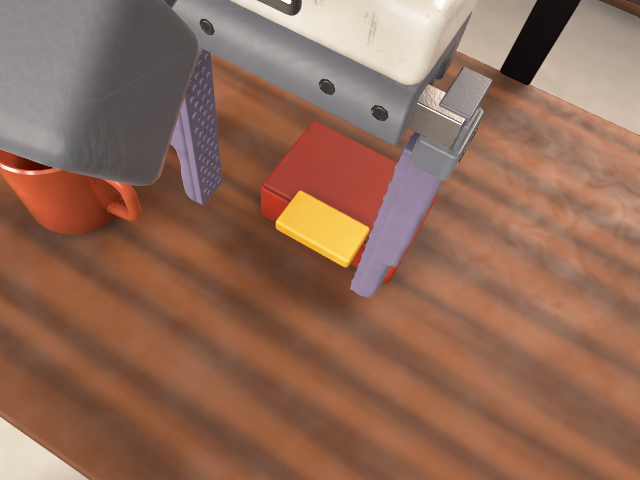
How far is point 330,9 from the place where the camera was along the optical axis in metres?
0.111

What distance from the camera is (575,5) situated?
0.530 m

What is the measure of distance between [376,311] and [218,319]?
0.139 metres

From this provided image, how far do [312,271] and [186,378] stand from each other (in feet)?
0.467

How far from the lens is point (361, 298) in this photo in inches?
18.24

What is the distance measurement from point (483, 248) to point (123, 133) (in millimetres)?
479

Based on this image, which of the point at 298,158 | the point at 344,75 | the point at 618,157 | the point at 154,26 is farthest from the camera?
the point at 618,157

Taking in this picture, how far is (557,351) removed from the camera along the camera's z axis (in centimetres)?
45.9

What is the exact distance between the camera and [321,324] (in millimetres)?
447

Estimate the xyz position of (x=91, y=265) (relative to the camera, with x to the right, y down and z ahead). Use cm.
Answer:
(-20.0, 2.2, 45.1)

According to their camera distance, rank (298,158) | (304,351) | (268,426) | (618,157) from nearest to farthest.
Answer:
(268,426) → (304,351) → (298,158) → (618,157)

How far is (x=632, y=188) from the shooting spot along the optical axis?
56.4 cm

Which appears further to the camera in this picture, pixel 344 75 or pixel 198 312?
pixel 198 312

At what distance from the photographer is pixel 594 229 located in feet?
1.740

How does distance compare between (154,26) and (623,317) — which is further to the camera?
(623,317)

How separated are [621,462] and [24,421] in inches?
18.45

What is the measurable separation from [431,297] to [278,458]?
0.193 metres

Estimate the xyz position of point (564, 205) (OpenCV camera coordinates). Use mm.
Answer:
(258, -36, 542)

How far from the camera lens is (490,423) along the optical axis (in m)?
0.421

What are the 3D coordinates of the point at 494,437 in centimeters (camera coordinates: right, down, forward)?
(14.1, 16.0, 41.6)

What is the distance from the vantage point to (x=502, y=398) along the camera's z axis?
1.418 feet

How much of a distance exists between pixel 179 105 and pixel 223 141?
475mm

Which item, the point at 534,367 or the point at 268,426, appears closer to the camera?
the point at 268,426
